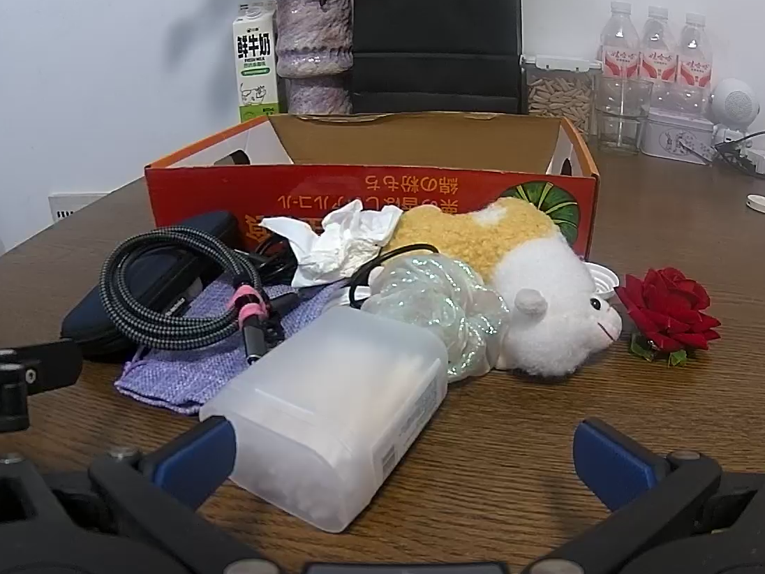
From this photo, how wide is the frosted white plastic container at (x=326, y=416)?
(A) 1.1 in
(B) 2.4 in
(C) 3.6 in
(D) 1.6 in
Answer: B
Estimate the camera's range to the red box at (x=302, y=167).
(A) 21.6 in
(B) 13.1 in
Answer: B
